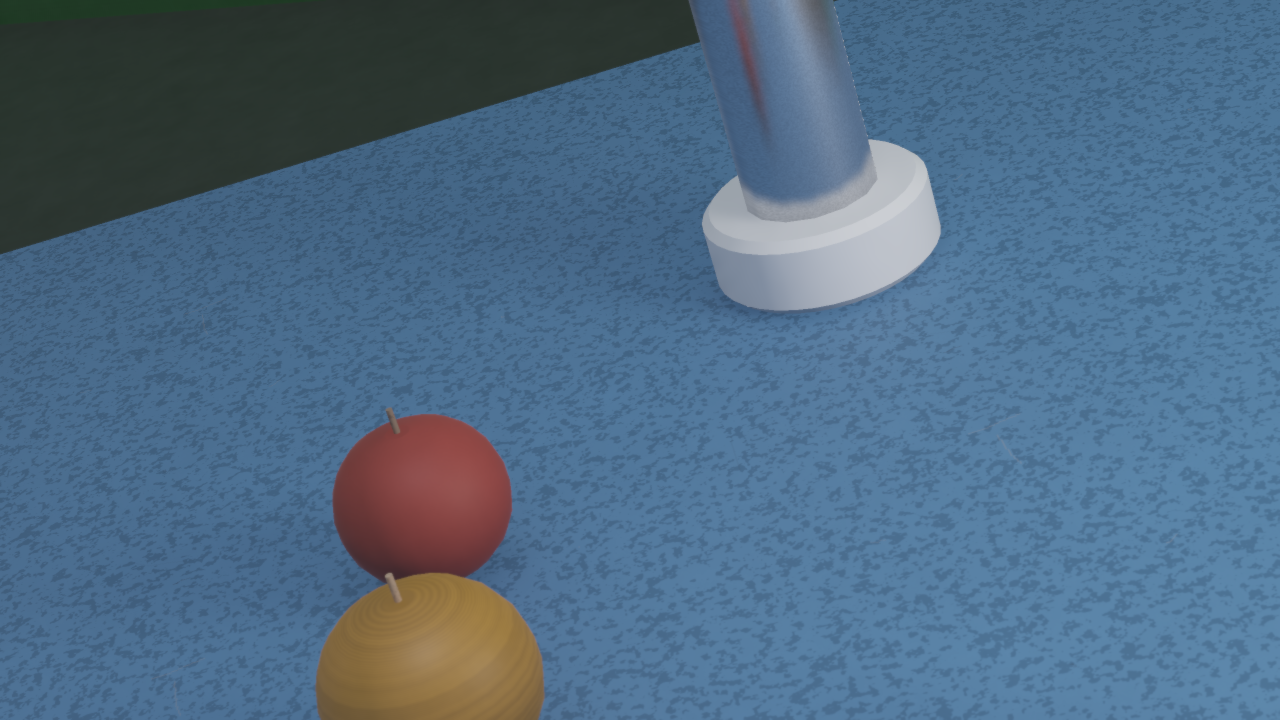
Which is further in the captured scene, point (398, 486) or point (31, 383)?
point (31, 383)

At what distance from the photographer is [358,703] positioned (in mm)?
833

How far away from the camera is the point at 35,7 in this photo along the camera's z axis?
154.60 inches

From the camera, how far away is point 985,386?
1004 mm

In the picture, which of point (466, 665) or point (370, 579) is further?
point (370, 579)

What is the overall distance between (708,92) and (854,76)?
79mm

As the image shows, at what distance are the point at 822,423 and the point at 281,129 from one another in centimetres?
232.9

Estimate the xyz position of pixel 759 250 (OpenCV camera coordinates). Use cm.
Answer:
(5.0, -4.6, 108.5)

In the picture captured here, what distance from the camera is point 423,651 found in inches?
32.68

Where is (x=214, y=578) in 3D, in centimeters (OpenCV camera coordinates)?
(-17.0, 8.7, 103.7)

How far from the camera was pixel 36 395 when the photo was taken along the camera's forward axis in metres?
1.234

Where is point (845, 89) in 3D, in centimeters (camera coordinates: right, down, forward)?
(8.5, -11.2, 108.0)

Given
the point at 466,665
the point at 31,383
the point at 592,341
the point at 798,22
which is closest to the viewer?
the point at 466,665

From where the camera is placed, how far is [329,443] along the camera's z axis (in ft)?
3.644

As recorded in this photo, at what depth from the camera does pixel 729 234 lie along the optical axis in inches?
43.31

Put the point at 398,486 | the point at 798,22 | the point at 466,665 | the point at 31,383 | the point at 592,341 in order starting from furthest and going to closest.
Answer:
1. the point at 31,383
2. the point at 592,341
3. the point at 798,22
4. the point at 398,486
5. the point at 466,665

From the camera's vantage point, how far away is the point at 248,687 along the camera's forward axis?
3.149 ft

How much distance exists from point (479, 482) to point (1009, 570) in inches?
7.82

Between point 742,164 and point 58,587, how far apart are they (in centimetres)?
33.3

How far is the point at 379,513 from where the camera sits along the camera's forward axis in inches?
37.40

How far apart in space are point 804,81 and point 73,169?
241.3 cm

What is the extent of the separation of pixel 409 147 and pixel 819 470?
1.526 feet

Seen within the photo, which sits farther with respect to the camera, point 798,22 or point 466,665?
point 798,22
